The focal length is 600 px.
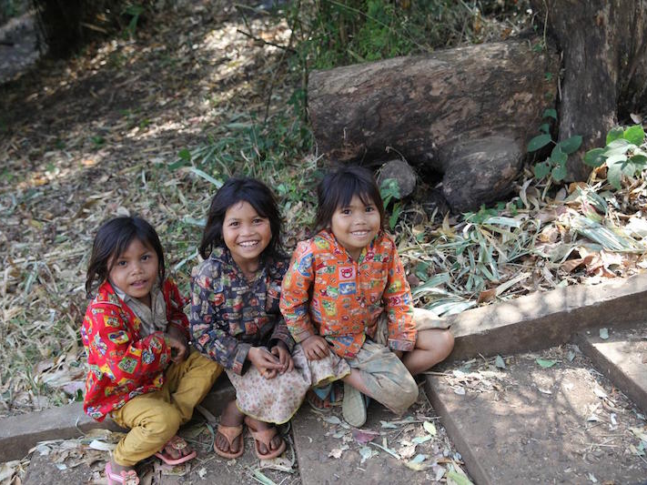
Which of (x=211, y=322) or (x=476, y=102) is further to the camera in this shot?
(x=476, y=102)

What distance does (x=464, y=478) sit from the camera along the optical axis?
7.68ft

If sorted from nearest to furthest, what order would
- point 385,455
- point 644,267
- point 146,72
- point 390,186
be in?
point 385,455 → point 644,267 → point 390,186 → point 146,72

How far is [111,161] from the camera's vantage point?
18.0 feet

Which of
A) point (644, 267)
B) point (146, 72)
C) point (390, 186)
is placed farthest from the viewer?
point (146, 72)

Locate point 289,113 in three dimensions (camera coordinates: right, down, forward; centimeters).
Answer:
(-29, -110, 507)

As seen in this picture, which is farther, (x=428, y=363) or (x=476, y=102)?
(x=476, y=102)

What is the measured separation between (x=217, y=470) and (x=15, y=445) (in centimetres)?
104

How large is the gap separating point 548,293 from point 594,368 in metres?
0.41

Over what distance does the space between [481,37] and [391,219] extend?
165 centimetres

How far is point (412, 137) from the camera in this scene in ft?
12.7

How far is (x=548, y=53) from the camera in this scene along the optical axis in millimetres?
3704

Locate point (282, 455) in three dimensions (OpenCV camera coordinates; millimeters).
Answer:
(-184, 955, 2685)

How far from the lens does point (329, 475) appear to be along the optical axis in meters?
2.45

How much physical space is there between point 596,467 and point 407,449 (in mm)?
725

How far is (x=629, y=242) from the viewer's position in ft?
10.2

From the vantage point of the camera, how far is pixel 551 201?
11.7ft

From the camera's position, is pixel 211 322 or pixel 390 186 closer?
pixel 211 322

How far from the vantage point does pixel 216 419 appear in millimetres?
2919

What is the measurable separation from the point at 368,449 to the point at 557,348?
1036mm

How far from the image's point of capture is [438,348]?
2759mm

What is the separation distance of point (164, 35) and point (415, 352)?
628 centimetres

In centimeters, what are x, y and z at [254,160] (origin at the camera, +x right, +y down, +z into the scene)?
(-54, -64, 464)
